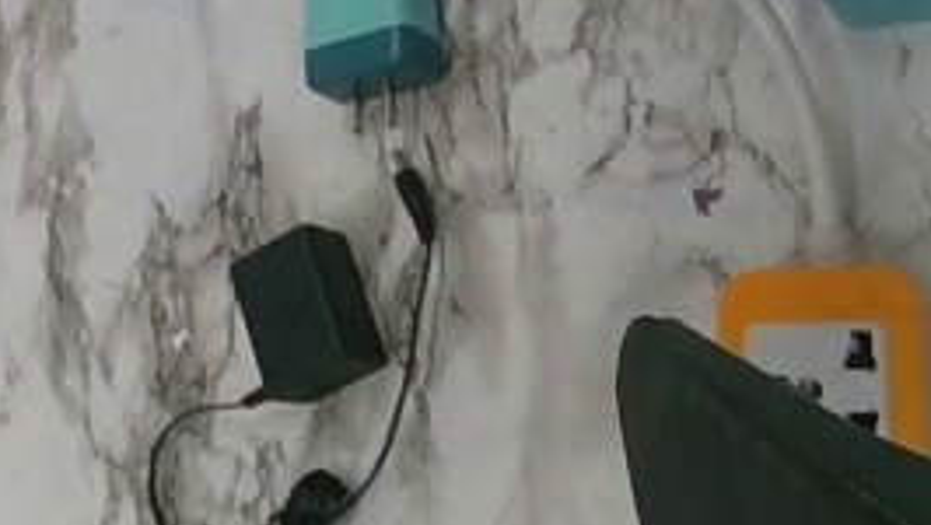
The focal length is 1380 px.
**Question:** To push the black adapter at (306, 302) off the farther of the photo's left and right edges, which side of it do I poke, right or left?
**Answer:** Left

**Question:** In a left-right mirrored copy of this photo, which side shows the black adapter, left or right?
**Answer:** Right

